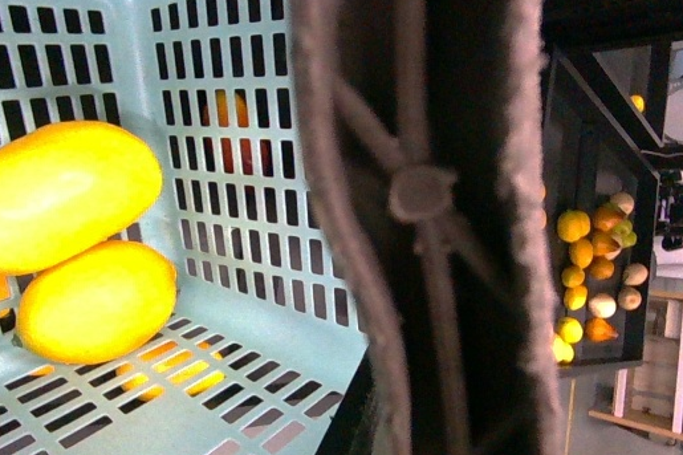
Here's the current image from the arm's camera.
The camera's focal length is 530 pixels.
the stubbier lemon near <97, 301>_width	59 mm
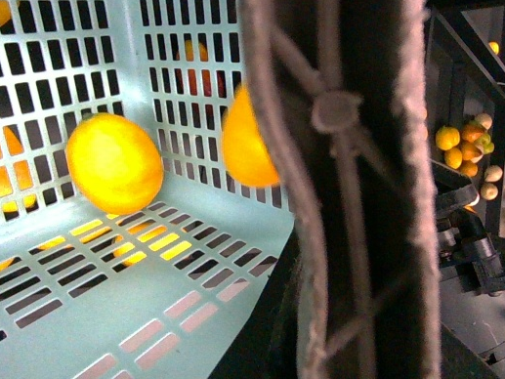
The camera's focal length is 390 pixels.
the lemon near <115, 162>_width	80 mm
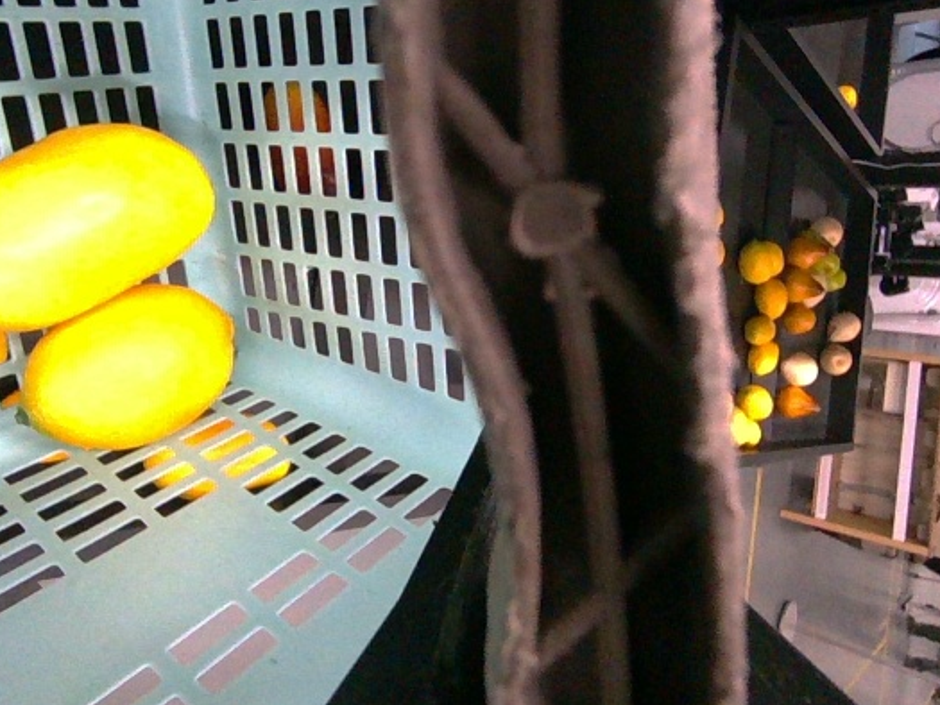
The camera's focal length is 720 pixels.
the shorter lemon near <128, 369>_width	60 mm
